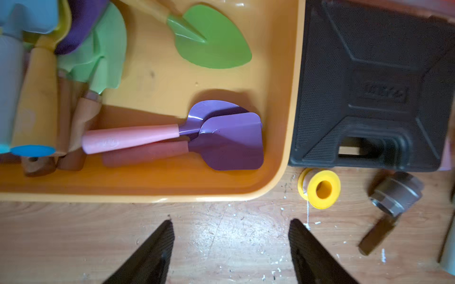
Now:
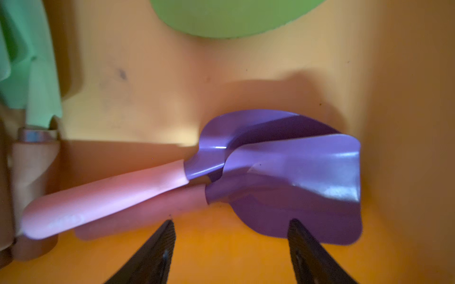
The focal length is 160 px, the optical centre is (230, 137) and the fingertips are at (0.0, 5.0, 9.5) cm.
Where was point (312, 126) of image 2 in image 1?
[243, 110]
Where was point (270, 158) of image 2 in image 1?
[223, 125]
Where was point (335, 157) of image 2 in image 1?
[250, 124]
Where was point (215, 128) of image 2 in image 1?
[197, 108]
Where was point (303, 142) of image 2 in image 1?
[238, 116]
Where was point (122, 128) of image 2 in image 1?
[144, 102]
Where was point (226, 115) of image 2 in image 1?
[203, 101]
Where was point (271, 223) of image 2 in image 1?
[221, 163]
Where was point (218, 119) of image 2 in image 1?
[199, 103]
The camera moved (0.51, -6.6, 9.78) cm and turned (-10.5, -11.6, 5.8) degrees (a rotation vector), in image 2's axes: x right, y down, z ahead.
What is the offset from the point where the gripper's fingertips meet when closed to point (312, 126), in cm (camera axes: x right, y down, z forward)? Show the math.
Same point in image 1: (243, 110)
Lens distortion: small
With the camera's turn undone = (243, 110) rotated by (10.5, 11.6, -5.8) degrees = (274, 74)
Parallax in y = 74 - 126 = -52 px
Pixels from centre = 74 - 137 = -63 px
Depth = (focal length * move down - pixels from centre * move ahead) / parallax = (160 * (-6.6) - (-63) * 9.78) / (-52) = (-1056 - (-616.14)) / (-52) = -439.86 / (-52) = 8.5 cm
Right of the camera = (x - centre x) * depth / focal length = (312 - 230) * 8.5 / 160 = 4.4 cm
Down from the camera = (y - centre y) * depth / focal length = (126 - 137) * 8.5 / 160 = -0.6 cm
From the fingertips = (right, down, depth) - fingertips = (4.4, -0.6, 8.5) - (0.0, 5.0, 9.5) = (4.4, -5.6, -1.0) cm
Would closing now pinch that exact spot? no
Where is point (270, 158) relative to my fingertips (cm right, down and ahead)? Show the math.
Same point in image 1: (223, 125)
Lens distortion: small
With the camera's turn undone = (223, 125) rotated by (10.5, 11.6, -5.8) degrees = (253, 94)
Parallax in y = 94 - 158 = -64 px
Pixels from centre = 94 - 137 = -43 px
Depth = (focal length * move down - pixels from centre * move ahead) / parallax = (160 * (-6.6) - (-43) * 9.78) / (-64) = (-1056 - (-420.54)) / (-64) = -635.46 / (-64) = 9.9 cm
Right of the camera ≈ 2.6 cm
Down from the camera ≈ 1.2 cm
From the fingertips = (right, down, depth) - fingertips = (2.6, 1.2, 9.9) - (0.0, 5.0, 9.5) = (2.6, -3.8, 0.4) cm
Would closing now pinch that exact spot? no
